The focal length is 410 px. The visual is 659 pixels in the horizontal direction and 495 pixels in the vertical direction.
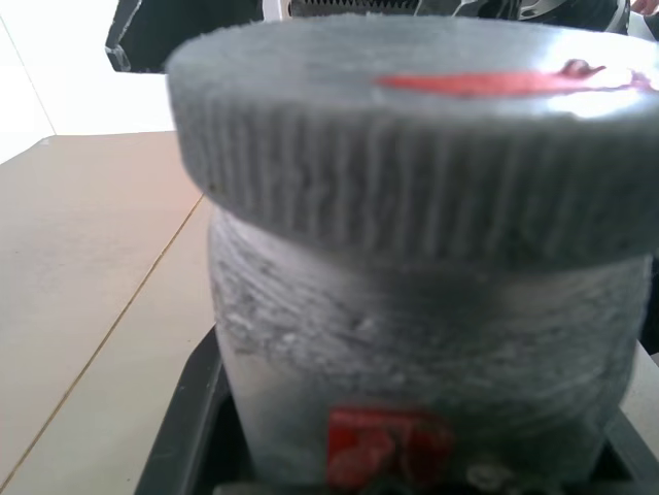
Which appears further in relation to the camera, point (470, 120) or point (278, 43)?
point (278, 43)

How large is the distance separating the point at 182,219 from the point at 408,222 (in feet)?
1.412

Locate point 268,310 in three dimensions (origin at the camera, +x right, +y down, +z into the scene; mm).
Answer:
(-9, 9, 63)

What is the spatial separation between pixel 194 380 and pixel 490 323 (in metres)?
0.048

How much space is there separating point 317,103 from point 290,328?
0.107 feet

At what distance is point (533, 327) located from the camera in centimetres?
5.7

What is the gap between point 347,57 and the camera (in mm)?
64

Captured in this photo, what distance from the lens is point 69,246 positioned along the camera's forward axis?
41.5 centimetres

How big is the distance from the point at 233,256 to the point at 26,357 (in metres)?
0.325

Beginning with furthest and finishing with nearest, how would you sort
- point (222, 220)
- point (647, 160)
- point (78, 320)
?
1. point (78, 320)
2. point (222, 220)
3. point (647, 160)

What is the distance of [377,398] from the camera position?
6.0 cm

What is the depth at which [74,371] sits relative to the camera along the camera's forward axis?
28.4cm

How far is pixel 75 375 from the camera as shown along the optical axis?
11.09 inches

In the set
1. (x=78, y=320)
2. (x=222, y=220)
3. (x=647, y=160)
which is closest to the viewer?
(x=647, y=160)

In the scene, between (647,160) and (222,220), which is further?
(222,220)

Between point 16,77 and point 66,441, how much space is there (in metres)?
0.713

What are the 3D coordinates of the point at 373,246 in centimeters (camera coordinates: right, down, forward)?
(0.6, 0.0, 5.3)

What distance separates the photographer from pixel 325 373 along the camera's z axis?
61 mm

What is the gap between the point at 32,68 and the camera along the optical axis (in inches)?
28.08

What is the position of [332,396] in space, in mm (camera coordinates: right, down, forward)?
(0, 23, 62)

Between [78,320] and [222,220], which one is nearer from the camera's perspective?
[222,220]

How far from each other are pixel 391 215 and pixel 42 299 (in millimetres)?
400

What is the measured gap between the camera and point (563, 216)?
0.048 metres
